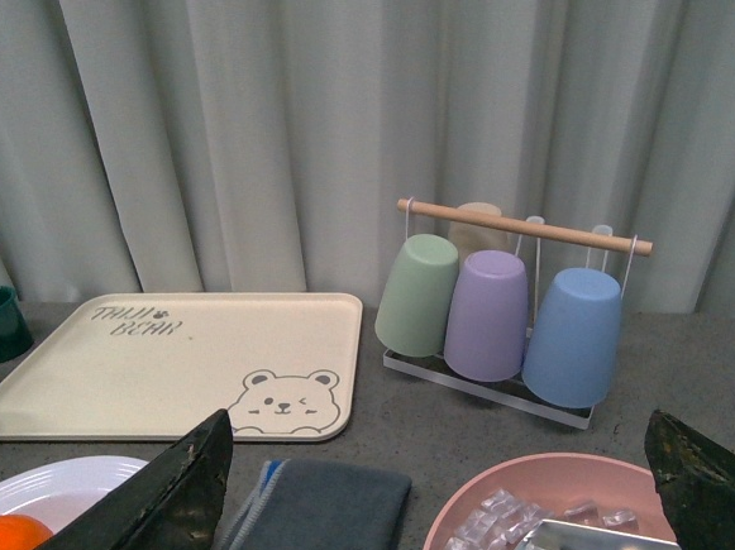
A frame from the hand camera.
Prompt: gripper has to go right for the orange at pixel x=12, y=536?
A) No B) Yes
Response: A

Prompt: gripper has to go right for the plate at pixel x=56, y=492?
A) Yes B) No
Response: B

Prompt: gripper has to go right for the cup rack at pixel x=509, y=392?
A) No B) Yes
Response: B

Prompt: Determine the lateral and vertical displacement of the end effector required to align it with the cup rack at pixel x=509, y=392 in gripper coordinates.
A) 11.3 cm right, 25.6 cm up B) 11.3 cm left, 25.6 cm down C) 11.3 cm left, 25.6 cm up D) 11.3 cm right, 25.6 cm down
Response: D

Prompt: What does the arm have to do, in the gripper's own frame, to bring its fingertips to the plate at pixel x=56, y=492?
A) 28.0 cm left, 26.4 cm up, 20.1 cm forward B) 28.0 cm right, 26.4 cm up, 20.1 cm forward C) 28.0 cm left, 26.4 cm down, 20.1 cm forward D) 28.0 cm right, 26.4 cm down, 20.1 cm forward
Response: C

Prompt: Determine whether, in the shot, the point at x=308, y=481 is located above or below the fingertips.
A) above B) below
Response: B

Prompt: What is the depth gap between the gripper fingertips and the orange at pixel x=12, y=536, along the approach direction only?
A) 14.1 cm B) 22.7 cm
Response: A

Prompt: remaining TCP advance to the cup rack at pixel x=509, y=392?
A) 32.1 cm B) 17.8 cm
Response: A

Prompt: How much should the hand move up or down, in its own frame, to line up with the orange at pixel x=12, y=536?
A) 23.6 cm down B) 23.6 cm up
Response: A

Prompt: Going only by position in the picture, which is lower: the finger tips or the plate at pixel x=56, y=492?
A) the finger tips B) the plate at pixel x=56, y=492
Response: B

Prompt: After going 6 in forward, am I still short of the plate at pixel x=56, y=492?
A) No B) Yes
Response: B

